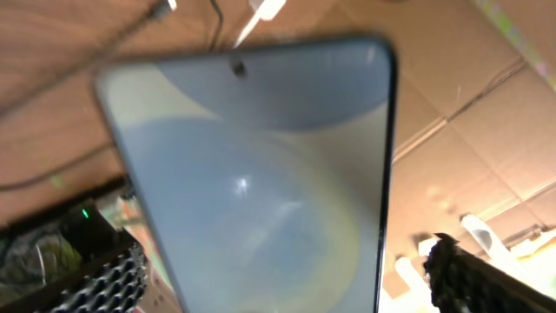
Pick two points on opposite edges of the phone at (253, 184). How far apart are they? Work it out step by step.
Actual size ≈ 7.5 cm
Opposite edges: (138, 196), (389, 171)
Size in the image = sqrt((389 - 138)^2 + (196 - 171)^2) = 252 px
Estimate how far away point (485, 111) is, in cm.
76.3
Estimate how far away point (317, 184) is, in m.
0.081
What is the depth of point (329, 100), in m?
0.070
